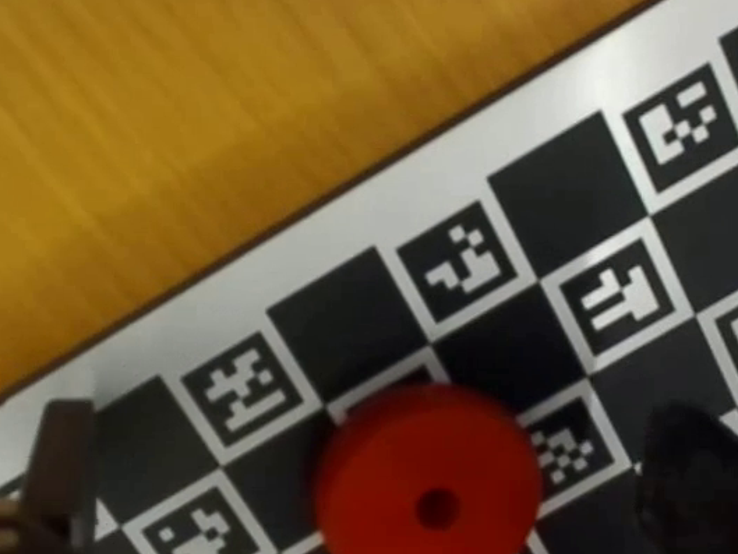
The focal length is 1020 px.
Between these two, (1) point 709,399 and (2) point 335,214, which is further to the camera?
(1) point 709,399

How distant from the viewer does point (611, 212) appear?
0.557 feet

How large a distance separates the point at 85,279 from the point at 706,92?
101mm

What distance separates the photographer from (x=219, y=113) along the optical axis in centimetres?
16.2

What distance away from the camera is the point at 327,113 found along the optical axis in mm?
166

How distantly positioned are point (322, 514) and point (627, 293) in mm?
60

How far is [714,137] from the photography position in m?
0.171

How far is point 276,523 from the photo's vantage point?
0.171m

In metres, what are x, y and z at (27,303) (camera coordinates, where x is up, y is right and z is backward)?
(-0.004, -0.057, -0.165)

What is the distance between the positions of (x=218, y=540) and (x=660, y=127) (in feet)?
0.315

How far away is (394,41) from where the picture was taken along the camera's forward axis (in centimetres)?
16.5

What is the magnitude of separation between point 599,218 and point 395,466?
0.165 feet

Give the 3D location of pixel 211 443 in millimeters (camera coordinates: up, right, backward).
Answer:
(-27, -26, -164)

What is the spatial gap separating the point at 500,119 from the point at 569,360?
4.2 centimetres

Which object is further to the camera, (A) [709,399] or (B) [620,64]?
(A) [709,399]

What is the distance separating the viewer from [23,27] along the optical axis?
152 mm

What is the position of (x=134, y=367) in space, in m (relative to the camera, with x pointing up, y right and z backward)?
(-0.014, -0.037, -0.157)

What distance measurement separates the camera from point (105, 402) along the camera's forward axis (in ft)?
0.516

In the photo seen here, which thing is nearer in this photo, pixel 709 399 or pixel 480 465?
pixel 480 465

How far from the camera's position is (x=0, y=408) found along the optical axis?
0.153 meters

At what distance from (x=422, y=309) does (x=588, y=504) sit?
0.048 metres
